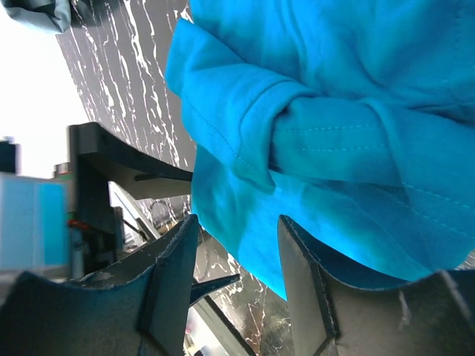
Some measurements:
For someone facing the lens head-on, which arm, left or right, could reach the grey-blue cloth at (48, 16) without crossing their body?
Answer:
right
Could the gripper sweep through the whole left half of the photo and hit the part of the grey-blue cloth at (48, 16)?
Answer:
yes
